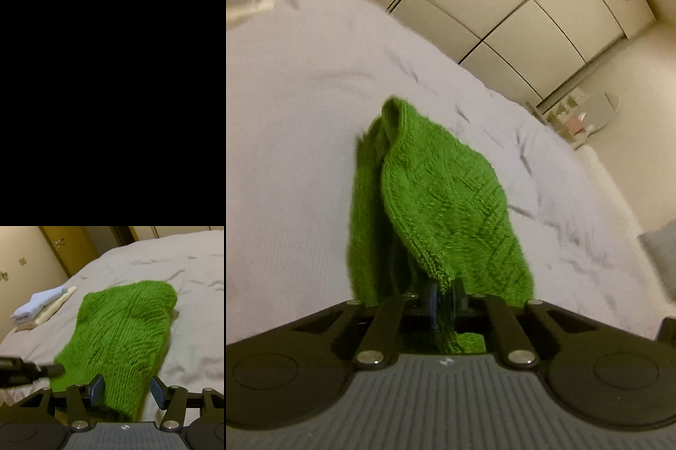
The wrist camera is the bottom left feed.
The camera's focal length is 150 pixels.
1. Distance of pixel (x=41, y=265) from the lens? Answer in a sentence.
The distance between the camera and pixel (x=41, y=265) comes out to 5.6 ft.
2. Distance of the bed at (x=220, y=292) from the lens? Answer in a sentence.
The distance between the camera and the bed at (x=220, y=292) comes out to 1.0 ft.
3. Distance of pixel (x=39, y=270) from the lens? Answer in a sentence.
The distance between the camera and pixel (x=39, y=270) comes out to 5.5 ft.
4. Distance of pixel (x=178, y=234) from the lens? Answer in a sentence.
The distance between the camera and pixel (x=178, y=234) comes out to 3.1 ft.
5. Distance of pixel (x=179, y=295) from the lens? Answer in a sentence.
The distance between the camera and pixel (x=179, y=295) comes out to 1.2 ft.
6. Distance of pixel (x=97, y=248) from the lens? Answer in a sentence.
The distance between the camera and pixel (x=97, y=248) comes out to 10.6 ft.
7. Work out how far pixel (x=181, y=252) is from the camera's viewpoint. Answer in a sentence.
Pixel (x=181, y=252) lies at roughly 1.9 ft from the camera.
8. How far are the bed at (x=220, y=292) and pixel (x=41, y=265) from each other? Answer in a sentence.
The bed at (x=220, y=292) and pixel (x=41, y=265) sit about 6.6 ft from each other.
